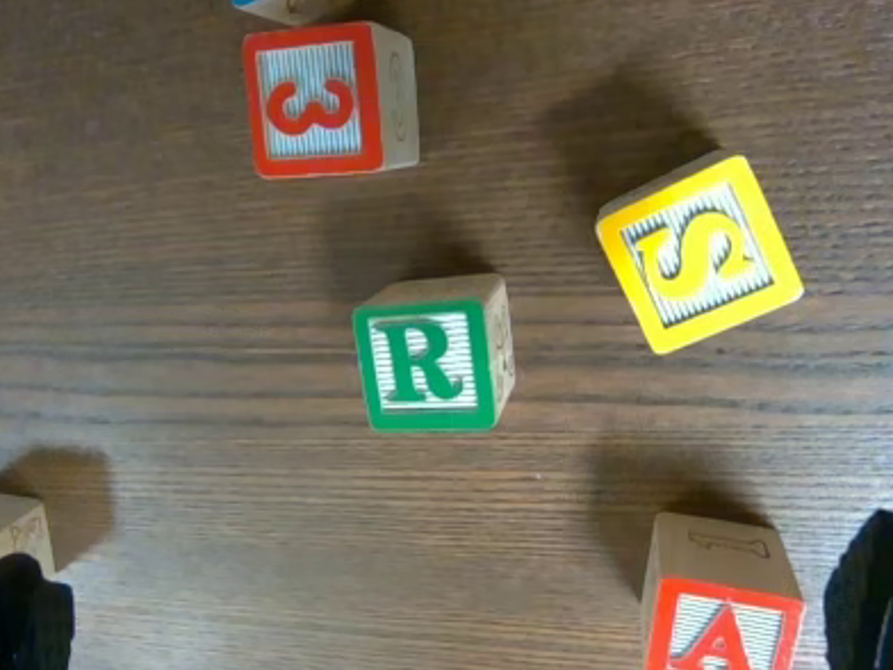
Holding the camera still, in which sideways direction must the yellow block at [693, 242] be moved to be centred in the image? left
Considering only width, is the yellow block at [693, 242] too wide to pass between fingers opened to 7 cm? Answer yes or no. no
